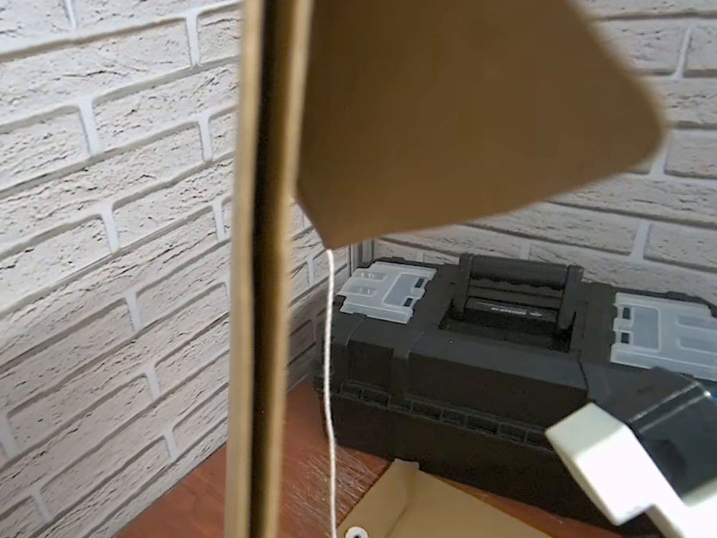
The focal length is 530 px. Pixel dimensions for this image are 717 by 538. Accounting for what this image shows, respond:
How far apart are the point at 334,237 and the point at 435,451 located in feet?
1.88

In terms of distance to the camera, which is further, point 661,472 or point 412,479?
point 412,479

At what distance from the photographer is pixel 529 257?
791 millimetres

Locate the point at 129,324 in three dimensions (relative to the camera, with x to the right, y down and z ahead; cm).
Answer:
(-25.4, 5.7, 55.3)

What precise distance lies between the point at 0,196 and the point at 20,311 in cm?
10.1

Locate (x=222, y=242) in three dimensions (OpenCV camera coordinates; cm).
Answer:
(-17.2, -2.9, 65.3)

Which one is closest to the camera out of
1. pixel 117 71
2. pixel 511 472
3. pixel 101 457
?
pixel 117 71

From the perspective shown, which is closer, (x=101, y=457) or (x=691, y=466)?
(x=691, y=466)

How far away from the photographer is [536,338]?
2.071 ft

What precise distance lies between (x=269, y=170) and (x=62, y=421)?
553 mm

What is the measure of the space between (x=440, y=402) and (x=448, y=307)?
0.348 ft

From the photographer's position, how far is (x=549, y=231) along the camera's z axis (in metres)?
0.77

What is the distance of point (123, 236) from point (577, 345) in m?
0.47

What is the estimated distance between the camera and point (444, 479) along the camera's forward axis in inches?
25.79

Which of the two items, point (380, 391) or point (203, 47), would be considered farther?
point (380, 391)

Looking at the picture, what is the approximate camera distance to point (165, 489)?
0.64 metres

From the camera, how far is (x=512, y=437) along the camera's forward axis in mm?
591

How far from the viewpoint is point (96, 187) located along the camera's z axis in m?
0.49

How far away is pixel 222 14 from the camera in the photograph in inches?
23.08

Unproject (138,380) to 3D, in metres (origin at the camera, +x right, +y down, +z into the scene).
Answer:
(-0.256, 0.121, 0.574)

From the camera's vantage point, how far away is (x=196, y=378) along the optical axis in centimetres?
65.4

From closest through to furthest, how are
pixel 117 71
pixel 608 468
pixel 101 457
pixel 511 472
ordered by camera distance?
pixel 608 468, pixel 117 71, pixel 101 457, pixel 511 472

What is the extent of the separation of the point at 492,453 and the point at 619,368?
5.78 inches
